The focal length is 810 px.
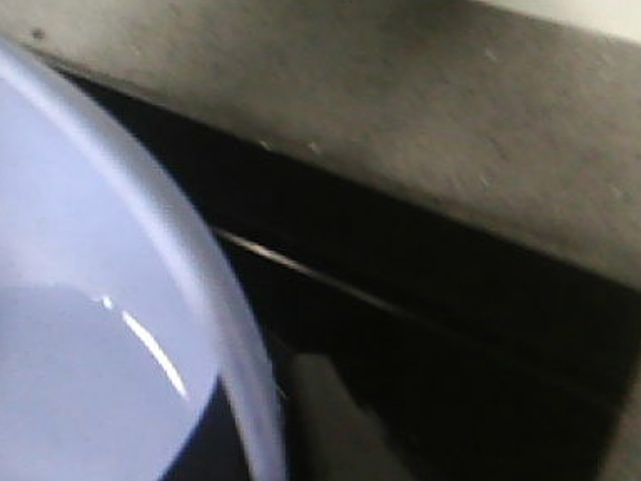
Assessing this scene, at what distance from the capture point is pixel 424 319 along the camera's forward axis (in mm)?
337

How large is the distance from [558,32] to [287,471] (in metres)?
0.330

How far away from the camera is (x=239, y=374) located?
0.106m

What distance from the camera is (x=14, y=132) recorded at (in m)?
0.129

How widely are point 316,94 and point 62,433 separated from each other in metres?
0.273

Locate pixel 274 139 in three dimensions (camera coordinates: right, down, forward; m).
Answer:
(-0.022, -0.048, 0.389)

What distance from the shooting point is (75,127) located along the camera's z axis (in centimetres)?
11.8

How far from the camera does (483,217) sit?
0.352 metres

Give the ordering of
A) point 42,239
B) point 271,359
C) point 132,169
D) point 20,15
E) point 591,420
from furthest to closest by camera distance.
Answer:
point 20,15, point 271,359, point 591,420, point 42,239, point 132,169

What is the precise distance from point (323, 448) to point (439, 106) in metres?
0.305

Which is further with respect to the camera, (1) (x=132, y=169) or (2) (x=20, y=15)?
(2) (x=20, y=15)

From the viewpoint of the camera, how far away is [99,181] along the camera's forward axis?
129 millimetres

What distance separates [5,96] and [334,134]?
266 mm

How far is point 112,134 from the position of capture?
0.121m

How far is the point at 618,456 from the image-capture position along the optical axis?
0.311 metres

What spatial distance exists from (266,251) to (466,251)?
0.087 m

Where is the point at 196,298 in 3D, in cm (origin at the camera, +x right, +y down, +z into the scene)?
(-1.7, 0.8, 11.1)

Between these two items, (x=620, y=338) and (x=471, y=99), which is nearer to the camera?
(x=620, y=338)

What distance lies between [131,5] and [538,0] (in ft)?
0.695

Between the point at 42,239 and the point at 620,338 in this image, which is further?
the point at 620,338

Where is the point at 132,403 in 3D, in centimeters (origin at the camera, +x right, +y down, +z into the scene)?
(-3.3, 2.8, 14.4)

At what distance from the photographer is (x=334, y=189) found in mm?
366

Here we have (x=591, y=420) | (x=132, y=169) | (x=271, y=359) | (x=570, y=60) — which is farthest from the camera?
(x=570, y=60)
